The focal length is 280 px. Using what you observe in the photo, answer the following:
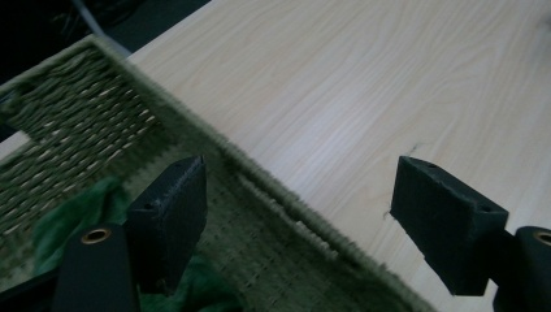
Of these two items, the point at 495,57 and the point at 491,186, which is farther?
the point at 495,57

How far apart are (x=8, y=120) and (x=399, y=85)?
35.9 cm

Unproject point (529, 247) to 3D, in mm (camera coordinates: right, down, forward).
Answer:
(55, 20, 61)

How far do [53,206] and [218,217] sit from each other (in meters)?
0.163

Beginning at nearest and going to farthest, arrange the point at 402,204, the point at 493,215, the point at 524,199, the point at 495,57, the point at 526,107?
the point at 493,215 → the point at 402,204 → the point at 524,199 → the point at 526,107 → the point at 495,57

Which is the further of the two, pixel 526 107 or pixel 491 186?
pixel 526 107

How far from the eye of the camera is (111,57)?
0.706 ft

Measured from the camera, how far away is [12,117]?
206mm

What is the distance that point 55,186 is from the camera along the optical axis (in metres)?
0.261

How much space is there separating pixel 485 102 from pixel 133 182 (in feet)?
1.227

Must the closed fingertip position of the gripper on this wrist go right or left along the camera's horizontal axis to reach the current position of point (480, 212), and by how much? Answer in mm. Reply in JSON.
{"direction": "right", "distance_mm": 40}

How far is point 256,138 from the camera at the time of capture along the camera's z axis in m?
0.296

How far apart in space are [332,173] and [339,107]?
82mm

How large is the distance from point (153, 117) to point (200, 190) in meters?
0.229

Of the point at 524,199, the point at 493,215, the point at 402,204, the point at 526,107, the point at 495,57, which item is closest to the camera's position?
the point at 493,215

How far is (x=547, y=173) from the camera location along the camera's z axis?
255mm

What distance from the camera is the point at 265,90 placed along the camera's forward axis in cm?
32.9

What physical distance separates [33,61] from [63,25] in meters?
0.458

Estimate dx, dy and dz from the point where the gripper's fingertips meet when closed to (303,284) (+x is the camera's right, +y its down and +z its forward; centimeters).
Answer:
(1.2, 9.3, 10.7)

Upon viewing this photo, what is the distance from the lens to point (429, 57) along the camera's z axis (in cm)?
33.7

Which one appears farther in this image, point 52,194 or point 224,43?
point 224,43

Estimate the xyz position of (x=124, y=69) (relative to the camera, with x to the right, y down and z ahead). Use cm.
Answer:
(-11.4, -6.5, 21.0)

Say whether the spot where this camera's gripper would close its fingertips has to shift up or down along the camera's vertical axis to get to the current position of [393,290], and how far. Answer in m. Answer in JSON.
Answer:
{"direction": "down", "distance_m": 0.048}

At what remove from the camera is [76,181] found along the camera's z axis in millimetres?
273

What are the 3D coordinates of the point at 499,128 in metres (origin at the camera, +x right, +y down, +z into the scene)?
(0.226, -0.028, 0.282)

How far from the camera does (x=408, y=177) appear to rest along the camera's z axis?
0.312ft

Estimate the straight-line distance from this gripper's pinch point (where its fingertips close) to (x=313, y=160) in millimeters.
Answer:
167
